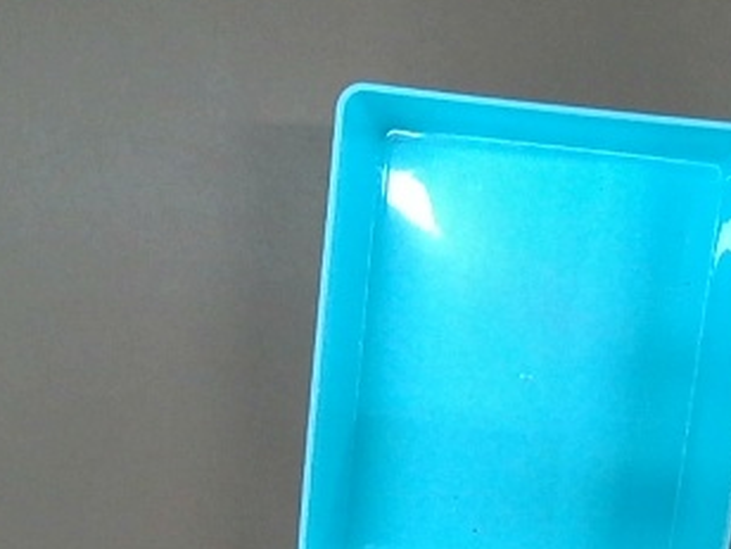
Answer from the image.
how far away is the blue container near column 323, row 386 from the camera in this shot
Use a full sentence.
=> From the viewpoint of this photo, the blue container near column 323, row 386 is 530 millimeters away.
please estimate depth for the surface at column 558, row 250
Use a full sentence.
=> From the viewpoint of this photo, the surface at column 558, row 250 is 591 millimeters away.
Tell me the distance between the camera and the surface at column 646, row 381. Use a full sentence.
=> The scene depth at the surface at column 646, row 381 is 584 millimeters.
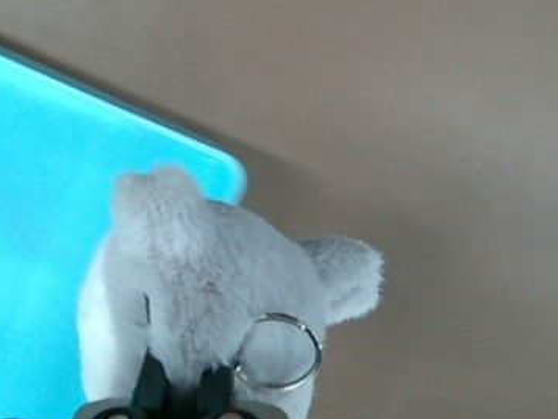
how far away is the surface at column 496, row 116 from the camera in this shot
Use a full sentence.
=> From the viewpoint of this photo, the surface at column 496, row 116 is 410 millimeters away.
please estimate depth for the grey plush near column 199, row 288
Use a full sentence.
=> From the viewpoint of this photo, the grey plush near column 199, row 288 is 146 millimeters away.
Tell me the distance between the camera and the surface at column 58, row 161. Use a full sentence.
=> The scene depth at the surface at column 58, row 161 is 388 millimeters.
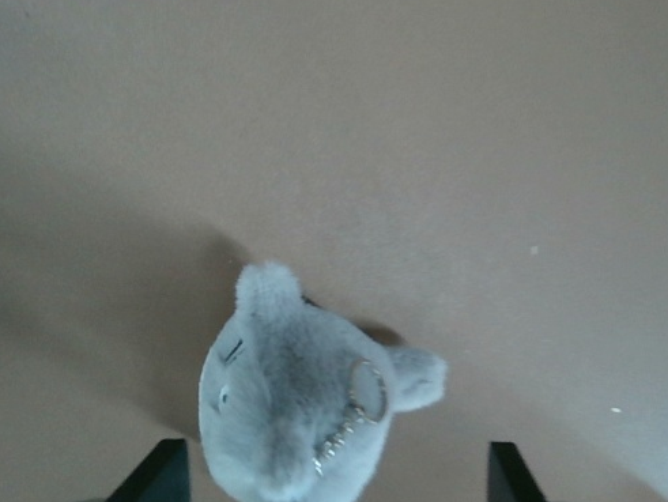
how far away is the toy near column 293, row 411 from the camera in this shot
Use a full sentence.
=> From the viewpoint of this photo, the toy near column 293, row 411 is 183 millimeters away.
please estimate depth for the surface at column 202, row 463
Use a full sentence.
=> From the viewpoint of this photo, the surface at column 202, row 463 is 244 millimeters away.
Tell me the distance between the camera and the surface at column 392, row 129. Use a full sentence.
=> The scene depth at the surface at column 392, row 129 is 244 millimeters.
